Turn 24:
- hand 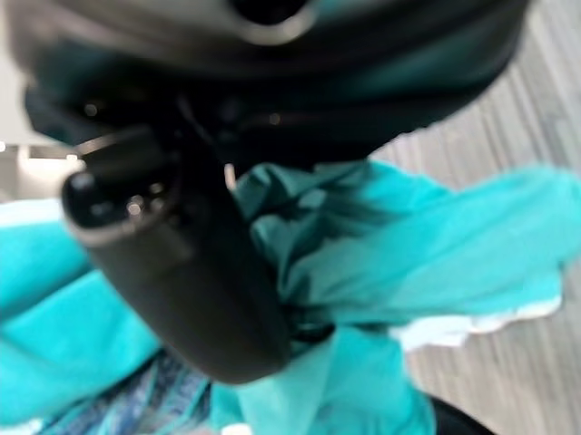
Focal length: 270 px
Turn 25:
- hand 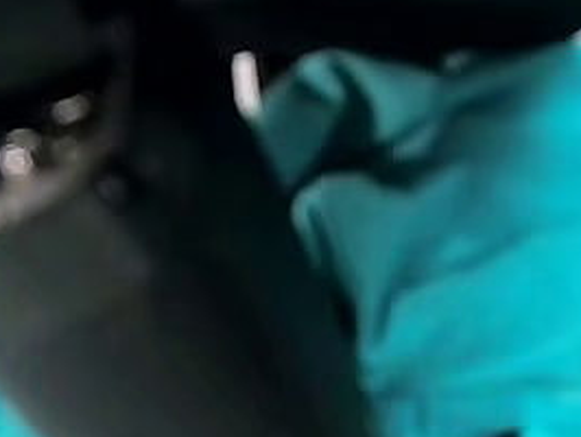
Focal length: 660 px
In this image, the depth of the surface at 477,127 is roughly 0.11 meters.
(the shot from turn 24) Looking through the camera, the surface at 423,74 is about 0.07 meters away.
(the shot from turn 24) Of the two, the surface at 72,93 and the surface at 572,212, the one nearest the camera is the surface at 72,93.
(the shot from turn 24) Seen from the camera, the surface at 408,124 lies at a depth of 0.08 meters.
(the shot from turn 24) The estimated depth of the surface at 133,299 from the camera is 0.07 meters.
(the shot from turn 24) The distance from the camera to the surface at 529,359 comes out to 0.70 meters.
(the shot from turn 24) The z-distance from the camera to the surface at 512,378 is 0.75 meters.
